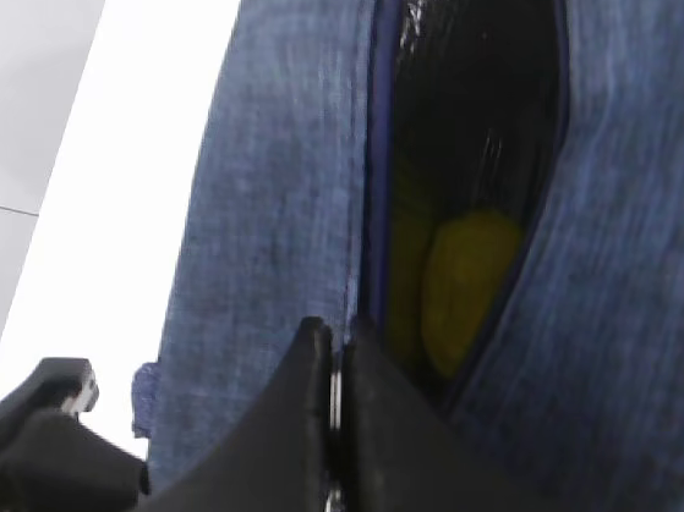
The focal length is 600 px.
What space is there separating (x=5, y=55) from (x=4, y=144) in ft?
0.37

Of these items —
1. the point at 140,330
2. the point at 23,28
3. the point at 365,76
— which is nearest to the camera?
the point at 365,76

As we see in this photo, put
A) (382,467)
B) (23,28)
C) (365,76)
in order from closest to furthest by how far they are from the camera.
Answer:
1. (382,467)
2. (365,76)
3. (23,28)

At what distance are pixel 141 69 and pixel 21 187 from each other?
0.31 m

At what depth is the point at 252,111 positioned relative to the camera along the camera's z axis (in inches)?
5.57

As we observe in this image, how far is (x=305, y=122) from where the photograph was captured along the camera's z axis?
0.450 ft

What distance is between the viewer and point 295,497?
0.07 m

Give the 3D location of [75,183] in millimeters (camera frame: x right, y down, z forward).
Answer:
(-310, -84, 699)

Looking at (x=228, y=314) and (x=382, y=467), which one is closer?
(x=382, y=467)

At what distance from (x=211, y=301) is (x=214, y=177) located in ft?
0.10

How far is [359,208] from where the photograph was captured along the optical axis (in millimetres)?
132

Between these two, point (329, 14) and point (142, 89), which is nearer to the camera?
point (329, 14)

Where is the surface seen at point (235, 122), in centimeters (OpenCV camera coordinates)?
(-2.6, -3.2, 14.4)

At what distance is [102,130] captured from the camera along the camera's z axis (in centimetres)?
66.8

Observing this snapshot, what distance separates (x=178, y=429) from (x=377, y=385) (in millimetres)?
79

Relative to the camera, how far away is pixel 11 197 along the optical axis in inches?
31.65

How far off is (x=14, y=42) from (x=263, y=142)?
76.9 centimetres

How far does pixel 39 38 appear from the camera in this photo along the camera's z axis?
772 mm

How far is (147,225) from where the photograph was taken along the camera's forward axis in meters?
0.57

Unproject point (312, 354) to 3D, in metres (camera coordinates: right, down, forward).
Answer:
(-0.005, 0.016, 0.100)

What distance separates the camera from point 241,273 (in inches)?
5.74

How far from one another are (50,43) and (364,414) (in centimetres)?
85.2
